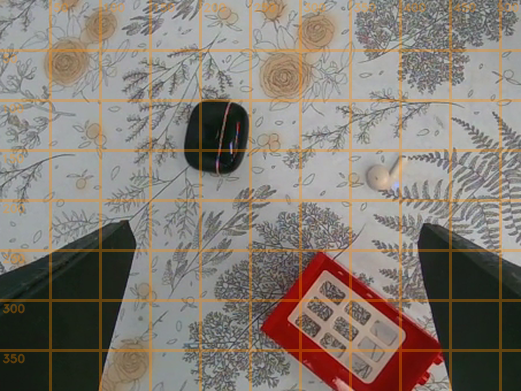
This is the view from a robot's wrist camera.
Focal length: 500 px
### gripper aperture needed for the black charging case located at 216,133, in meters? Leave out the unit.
0.044

